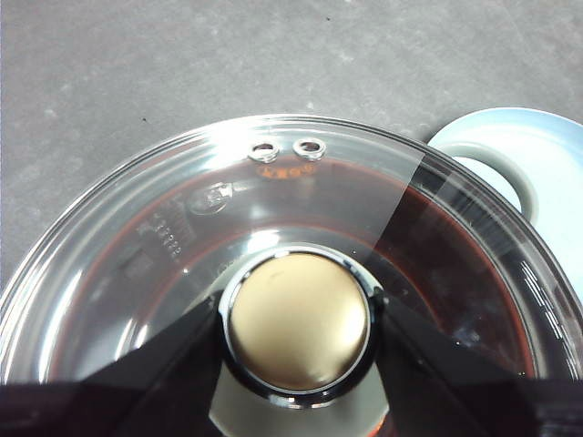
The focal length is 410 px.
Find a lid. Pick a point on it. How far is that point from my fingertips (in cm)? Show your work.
Where the fingertips would meet: at (298, 302), depth ≈ 13.3 cm
Lid: at (294, 214), depth ≈ 24.1 cm
Forward = object depth − fingertip depth = 24.1 − 13.3 = 10.8 cm
Right of the fingertips ≈ -0.2 cm
Down from the fingertips ≈ -3.0 cm
Distance = √(forward² + right² + down²) = √(10.8² + (-0.2)² + (-3.0)²) = 11.2 cm
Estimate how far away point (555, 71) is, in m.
0.43
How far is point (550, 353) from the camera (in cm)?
18.2
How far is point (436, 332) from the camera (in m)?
0.10
